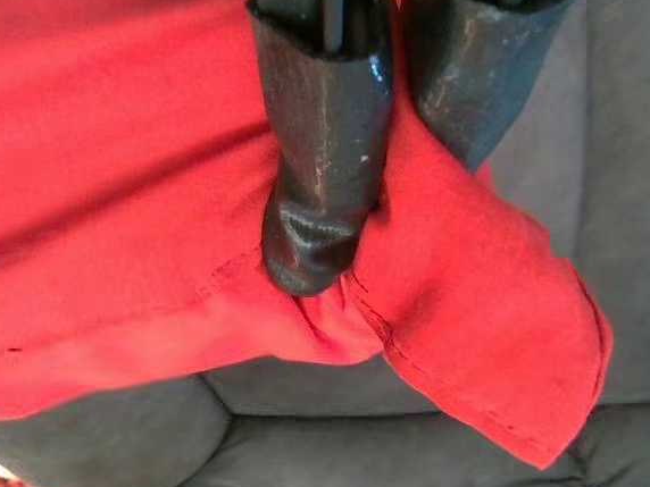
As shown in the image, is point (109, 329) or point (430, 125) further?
point (109, 329)

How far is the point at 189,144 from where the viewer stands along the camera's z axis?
0.090m

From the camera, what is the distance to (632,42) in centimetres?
33.7

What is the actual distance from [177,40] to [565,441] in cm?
10.2

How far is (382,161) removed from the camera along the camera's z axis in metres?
0.063

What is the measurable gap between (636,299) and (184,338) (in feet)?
1.596

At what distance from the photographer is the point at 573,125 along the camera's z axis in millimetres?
367

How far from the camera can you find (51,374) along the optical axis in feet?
0.369

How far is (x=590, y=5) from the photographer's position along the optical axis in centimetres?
33.9

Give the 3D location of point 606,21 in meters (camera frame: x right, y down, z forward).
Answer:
(0.218, -0.173, 0.338)

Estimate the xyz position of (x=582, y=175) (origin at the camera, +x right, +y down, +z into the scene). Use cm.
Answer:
(22.7, -6.0, 38.6)

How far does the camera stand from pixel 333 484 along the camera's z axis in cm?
61.4

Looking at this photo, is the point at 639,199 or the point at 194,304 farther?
the point at 639,199

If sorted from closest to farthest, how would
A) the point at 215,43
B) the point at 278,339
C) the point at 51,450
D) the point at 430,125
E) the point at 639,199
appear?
1. the point at 430,125
2. the point at 215,43
3. the point at 278,339
4. the point at 639,199
5. the point at 51,450

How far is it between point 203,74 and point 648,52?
1.272 feet

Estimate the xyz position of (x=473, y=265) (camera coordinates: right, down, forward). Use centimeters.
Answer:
(2.3, 0.3, 6.8)

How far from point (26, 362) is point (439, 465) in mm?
598

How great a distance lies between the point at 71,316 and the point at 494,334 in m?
0.088

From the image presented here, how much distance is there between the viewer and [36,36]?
8.7 centimetres

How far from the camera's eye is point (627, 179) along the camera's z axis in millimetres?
379

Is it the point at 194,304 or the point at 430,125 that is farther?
the point at 194,304

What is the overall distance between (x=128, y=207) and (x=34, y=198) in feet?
0.069

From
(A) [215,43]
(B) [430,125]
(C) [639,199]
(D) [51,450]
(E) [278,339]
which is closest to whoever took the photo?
(B) [430,125]
